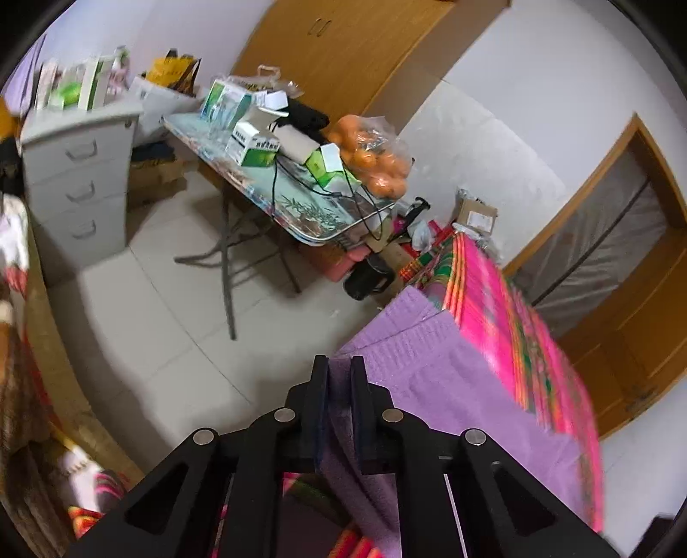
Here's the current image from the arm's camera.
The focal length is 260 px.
How far away does pixel (539, 362) sit from the point where this was shot? -> Maybe 366 mm.
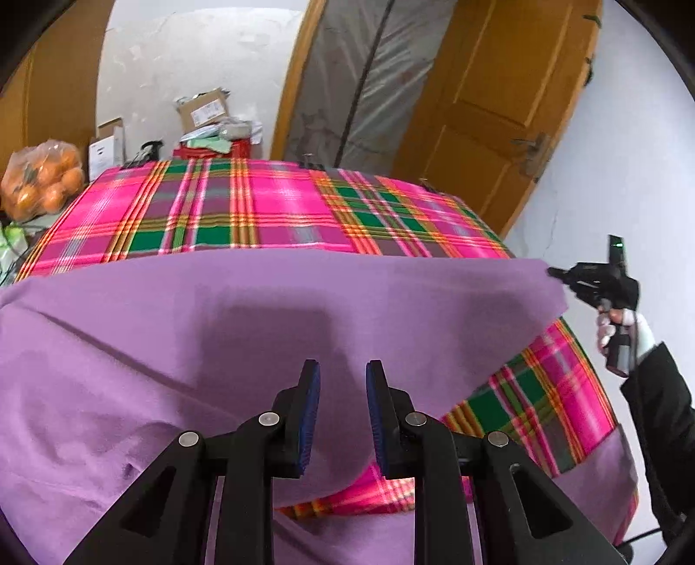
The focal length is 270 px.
How far away does pixel (421, 414) sit from the point where this was shot? -> Maybe 79 mm.
